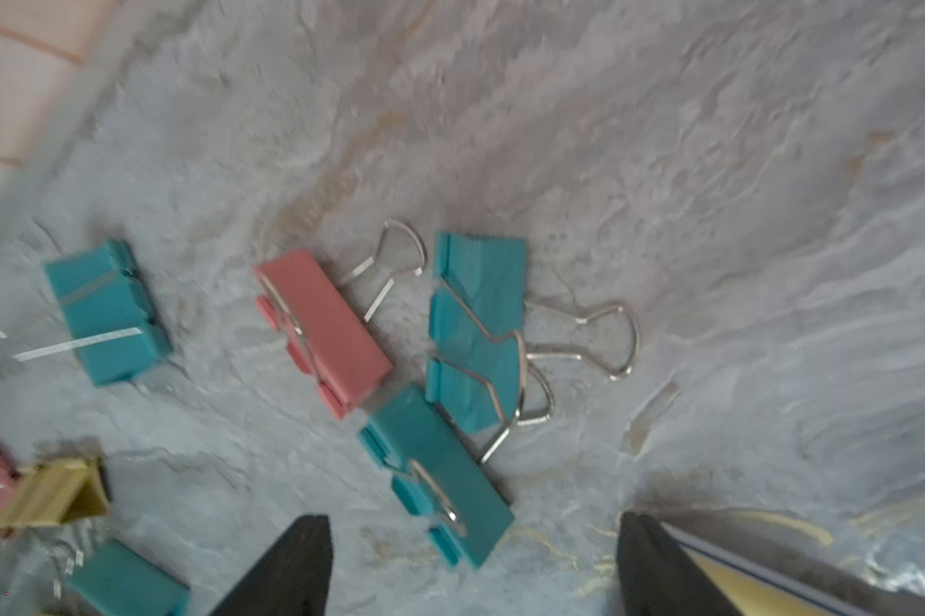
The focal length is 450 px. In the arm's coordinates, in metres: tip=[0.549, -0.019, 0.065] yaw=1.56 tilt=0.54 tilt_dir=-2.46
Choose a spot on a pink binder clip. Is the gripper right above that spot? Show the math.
Pink binder clip: pixel (334, 350)
Where the gripper would land: (539, 444)
Error right in the picture ~ -0.063 m
Error up in the picture ~ 0.025 m
Picture right, in the arm's axes = (cos(yaw), sin(yaw)) = (cos(1.56), sin(1.56)) = (0.011, 1.000)
Picture up, in the arm's axes = (-sin(yaw), cos(yaw)) = (-1.000, 0.011)
Move = error right * picture right + error up * picture up = -0.063 * (0.011, 1.000) + 0.025 * (-1.000, 0.011) = (-0.026, -0.063) m
New position = tip + move = (0.549, -0.019) + (-0.026, -0.063) = (0.523, -0.082) m
Distance to move = sqrt((-0.026)**2 + (-0.063)**2) = 0.068 m
Lined up (within 0.02 m)? 0.068 >= 0.02, so no
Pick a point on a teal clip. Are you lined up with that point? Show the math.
Teal clip: pixel (118, 579)
Where the gripper would land: (539, 444)
Error right in the picture ~ -0.182 m
Error up in the picture ~ -0.080 m
Picture right, in the arm's axes = (cos(yaw), sin(yaw)) = (cos(1.56), sin(1.56)) = (0.011, 1.000)
Picture up, in the arm's axes = (-sin(yaw), cos(yaw)) = (-1.000, 0.011)
Move = error right * picture right + error up * picture up = -0.182 * (0.011, 1.000) + (-0.080) * (-1.000, 0.011) = (0.078, -0.183) m
New position = tip + move = (0.549, -0.019) + (0.078, -0.183) = (0.627, -0.202) m
Distance to move = sqrt(0.078**2 + (-0.183)**2) = 0.199 m
Lined up (within 0.02 m)? 0.199 >= 0.02, so no
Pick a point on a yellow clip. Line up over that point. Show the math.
Yellow clip: pixel (59, 495)
Where the gripper would land: (539, 444)
Error right in the picture ~ -0.211 m
Error up in the picture ~ -0.047 m
Picture right, in the arm's axes = (cos(yaw), sin(yaw)) = (cos(1.56), sin(1.56)) = (0.011, 1.000)
Picture up, in the arm's axes = (-sin(yaw), cos(yaw)) = (-1.000, 0.011)
Move = error right * picture right + error up * picture up = -0.211 * (0.011, 1.000) + (-0.047) * (-1.000, 0.011) = (0.045, -0.212) m
New position = tip + move = (0.549, -0.019) + (0.045, -0.212) = (0.594, -0.231) m
Distance to move = sqrt(0.045**2 + (-0.212)**2) = 0.217 m
Already lined up (within 0.02 m)? 0.217 >= 0.02, so no
